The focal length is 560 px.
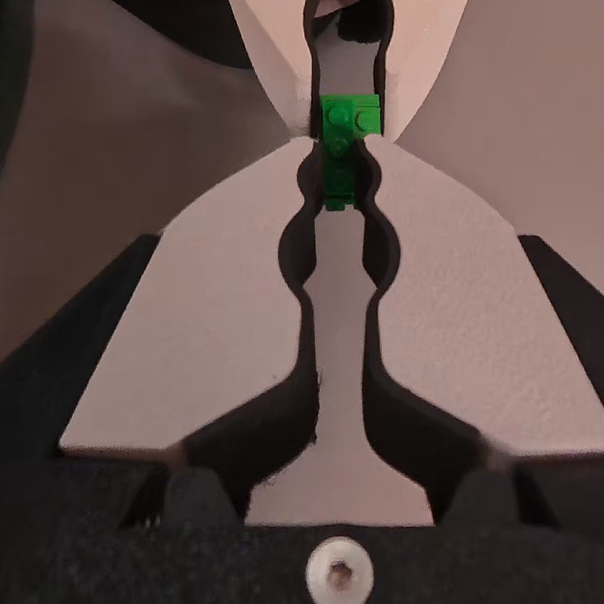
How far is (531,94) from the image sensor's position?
25.0 cm

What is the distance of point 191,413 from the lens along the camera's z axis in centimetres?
7.3

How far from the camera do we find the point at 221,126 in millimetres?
264

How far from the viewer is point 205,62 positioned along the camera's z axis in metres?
0.26

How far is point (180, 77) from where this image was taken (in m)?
0.26

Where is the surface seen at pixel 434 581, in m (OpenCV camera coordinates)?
(0.012, 0.023, 0.055)

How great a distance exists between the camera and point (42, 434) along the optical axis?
7.2cm

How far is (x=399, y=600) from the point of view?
5.4 centimetres

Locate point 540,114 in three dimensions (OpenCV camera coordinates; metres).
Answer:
(0.115, -0.092, 0.251)

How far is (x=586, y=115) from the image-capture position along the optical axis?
0.816 feet

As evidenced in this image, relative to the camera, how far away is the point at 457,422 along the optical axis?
70 millimetres
